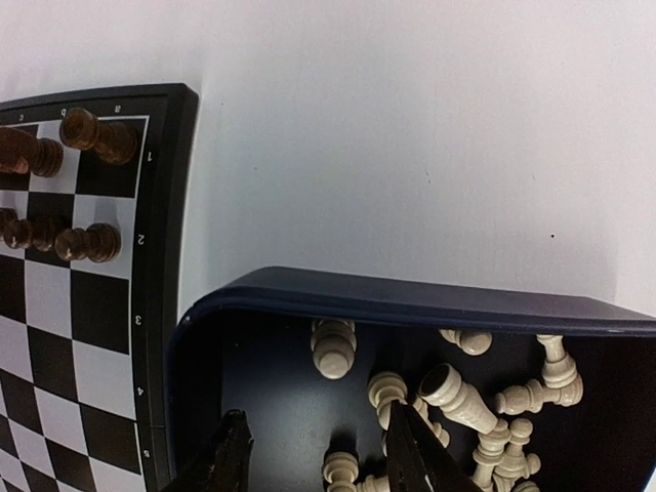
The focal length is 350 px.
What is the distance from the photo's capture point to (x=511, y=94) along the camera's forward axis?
131 millimetres

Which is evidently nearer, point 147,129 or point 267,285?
point 267,285

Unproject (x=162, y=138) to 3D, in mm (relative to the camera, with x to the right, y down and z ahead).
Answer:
(-60, -41, 120)

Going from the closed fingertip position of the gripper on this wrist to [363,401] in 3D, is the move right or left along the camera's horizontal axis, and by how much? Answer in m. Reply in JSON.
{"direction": "right", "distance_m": 0.018}

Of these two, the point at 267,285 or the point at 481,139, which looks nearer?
the point at 267,285

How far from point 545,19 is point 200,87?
0.565 ft

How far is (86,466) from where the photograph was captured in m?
0.129

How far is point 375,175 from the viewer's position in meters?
0.134

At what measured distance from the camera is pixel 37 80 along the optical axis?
135 millimetres

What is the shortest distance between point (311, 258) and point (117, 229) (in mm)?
78

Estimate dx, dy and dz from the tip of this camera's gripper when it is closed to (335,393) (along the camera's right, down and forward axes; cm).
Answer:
(0.7, 0.8, 4.3)

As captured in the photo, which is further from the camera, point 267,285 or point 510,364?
point 510,364

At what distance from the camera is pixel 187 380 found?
0.293ft

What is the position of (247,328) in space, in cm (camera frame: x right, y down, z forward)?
(-2.9, 3.3, 13.6)

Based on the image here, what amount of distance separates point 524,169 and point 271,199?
0.354 ft

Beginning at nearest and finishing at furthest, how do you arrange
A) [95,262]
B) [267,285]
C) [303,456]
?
[267,285] < [95,262] < [303,456]

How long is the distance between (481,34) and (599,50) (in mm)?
77

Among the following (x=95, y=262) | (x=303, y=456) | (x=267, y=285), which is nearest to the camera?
(x=267, y=285)

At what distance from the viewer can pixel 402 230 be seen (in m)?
0.135

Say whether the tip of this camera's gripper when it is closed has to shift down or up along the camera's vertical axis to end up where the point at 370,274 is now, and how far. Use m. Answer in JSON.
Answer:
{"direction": "up", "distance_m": 0.041}

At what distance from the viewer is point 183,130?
0.414 ft

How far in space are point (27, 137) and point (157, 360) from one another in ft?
0.339

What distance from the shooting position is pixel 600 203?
13.2 centimetres

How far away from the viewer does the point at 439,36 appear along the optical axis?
130 millimetres

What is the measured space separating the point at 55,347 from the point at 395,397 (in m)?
0.149

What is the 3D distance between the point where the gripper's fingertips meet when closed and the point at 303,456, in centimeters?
6.2

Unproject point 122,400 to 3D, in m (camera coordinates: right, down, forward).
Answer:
(-0.086, 0.066, 0.126)
